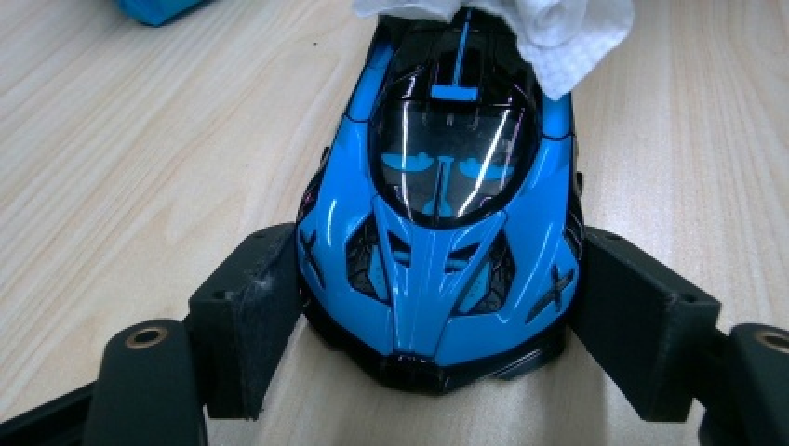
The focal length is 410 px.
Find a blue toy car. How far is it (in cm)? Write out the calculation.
Position in the image: (440, 220)
Edge pixels: (300, 213), (580, 191)
Size in the image = sqrt((580 - 300)^2 + (213 - 191)^2) = 281 px
Physical size: about 6.1 cm
Depth = focal length * physical size / size in the image = 410 * 6.1 / 281 = 8.9 cm
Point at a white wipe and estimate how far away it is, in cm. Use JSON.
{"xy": [568, 30], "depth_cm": 10.2}
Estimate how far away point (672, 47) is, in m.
0.15
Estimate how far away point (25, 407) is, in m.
0.10
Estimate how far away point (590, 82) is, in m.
0.14
